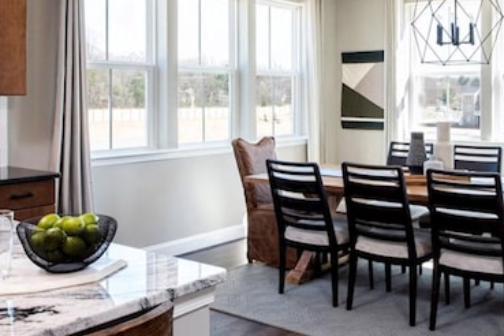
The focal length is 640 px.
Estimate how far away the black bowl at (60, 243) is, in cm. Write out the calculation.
Endpoints: (16, 231), (116, 231)
Physical size ≈ 27.3 cm
Apparent size = 116 − 16 = 100 px
Depth = focal length × physical size / apparent size = 640 × 27.3 / 100 = 174.7 cm
